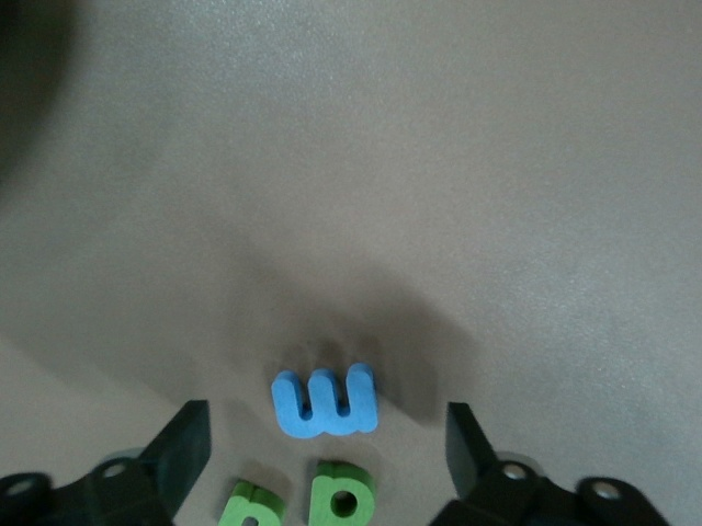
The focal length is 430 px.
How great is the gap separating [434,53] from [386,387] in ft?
0.381

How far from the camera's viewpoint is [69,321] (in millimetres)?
159

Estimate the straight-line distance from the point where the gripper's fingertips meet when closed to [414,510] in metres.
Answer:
0.048

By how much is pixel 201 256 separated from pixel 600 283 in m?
0.140

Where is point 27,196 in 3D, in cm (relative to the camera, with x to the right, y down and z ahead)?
(-11.7, -2.5, 15.1)

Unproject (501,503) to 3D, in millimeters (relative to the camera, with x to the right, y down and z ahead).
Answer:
(33, 52, 93)

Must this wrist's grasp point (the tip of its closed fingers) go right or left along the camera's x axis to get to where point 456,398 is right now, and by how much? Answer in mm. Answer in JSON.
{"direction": "right", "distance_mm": 48}

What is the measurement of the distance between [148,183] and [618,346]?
17.6 cm

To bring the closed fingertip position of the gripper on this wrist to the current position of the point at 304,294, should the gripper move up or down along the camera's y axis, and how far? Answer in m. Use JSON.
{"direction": "up", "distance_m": 0.053}

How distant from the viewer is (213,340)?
0.158 meters

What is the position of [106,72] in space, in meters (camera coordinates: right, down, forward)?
(-0.083, -0.065, 0.141)

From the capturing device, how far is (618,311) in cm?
14.8

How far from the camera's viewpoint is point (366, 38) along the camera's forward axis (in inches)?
5.33

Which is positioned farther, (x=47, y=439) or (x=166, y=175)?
(x=47, y=439)

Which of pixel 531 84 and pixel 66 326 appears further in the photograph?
pixel 66 326

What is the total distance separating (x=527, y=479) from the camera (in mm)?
103

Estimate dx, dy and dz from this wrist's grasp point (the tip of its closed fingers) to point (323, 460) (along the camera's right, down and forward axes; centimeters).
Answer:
(-0.2, 1.3, 0.1)

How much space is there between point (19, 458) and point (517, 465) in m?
0.191

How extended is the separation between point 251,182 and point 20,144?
8.3 cm

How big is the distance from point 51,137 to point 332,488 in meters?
0.161

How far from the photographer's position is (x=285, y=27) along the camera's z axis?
136mm

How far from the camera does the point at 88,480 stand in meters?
0.103

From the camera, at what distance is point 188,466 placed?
133mm

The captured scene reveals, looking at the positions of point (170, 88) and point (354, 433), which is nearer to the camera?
point (170, 88)

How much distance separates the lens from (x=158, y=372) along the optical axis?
16.1 centimetres
